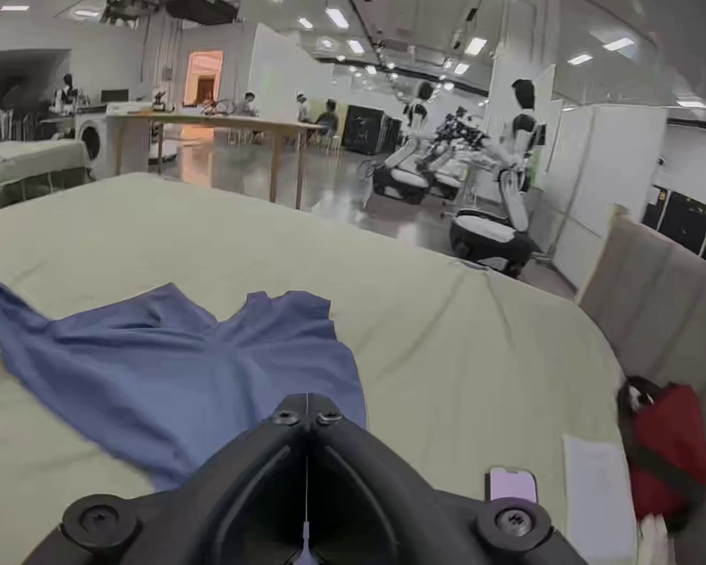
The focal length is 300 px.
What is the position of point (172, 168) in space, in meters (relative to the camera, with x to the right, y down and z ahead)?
(-2.372, -1.526, 3.327)

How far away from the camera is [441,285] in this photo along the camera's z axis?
77.3 centimetres

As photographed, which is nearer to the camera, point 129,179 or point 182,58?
point 129,179

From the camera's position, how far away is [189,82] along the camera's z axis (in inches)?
222.04

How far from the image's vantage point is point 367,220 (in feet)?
9.046

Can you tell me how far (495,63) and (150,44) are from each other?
25.457 ft

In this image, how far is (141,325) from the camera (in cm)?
38.5

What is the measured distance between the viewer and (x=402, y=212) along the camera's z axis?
10.693 feet

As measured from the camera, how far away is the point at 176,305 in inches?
17.29

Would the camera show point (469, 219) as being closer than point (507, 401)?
No

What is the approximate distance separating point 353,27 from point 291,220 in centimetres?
804.8

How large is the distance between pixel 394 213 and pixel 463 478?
3021 mm

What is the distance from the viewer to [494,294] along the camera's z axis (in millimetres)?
800

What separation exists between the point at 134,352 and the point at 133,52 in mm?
8556

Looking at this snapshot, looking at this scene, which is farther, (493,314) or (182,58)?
(182,58)

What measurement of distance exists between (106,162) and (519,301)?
10.045 ft

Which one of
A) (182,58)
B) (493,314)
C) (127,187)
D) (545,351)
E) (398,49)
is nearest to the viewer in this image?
(545,351)

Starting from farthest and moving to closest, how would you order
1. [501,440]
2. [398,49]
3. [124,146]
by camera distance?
1. [398,49]
2. [124,146]
3. [501,440]

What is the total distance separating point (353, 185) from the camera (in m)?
4.081

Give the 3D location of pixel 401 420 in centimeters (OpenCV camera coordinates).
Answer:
(6.8, 18.3, 37.5)

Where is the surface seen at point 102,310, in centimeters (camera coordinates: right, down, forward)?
(-40.8, 5.1, 37.7)

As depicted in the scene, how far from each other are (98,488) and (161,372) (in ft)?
0.569

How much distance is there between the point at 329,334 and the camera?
484 millimetres
